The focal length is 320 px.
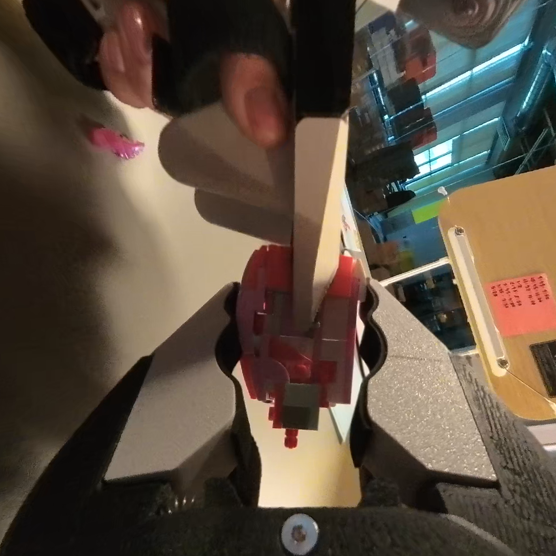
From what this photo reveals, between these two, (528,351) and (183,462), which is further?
(528,351)

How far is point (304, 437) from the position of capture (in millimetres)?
228

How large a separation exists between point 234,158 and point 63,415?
101 mm

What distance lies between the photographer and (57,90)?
0.505 ft

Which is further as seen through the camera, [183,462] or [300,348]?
[300,348]

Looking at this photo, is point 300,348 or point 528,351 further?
point 528,351

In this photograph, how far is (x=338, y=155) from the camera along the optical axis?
9.8cm

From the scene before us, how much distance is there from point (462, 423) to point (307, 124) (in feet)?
0.29

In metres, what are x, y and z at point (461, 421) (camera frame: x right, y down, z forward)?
(0.042, 0.033, 0.066)

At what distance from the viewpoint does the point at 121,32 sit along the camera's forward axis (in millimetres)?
124

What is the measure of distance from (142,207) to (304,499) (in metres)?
0.21

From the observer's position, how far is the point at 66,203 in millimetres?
137

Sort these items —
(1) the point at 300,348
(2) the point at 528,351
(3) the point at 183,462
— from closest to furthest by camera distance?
(3) the point at 183,462 → (1) the point at 300,348 → (2) the point at 528,351

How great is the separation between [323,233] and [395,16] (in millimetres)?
4423

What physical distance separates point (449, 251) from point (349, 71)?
43.5 centimetres

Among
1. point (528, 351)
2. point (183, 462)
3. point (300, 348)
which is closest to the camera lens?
point (183, 462)

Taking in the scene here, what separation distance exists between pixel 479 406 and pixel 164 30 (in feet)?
0.51

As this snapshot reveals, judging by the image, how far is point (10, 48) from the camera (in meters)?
0.14

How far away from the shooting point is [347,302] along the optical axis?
0.376 feet

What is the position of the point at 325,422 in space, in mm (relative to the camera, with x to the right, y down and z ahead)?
(44, 130, 267)

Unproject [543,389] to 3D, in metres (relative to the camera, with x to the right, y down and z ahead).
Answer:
(0.344, 0.144, 0.368)

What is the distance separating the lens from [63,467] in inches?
2.50

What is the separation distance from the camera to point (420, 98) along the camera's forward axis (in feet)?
13.41
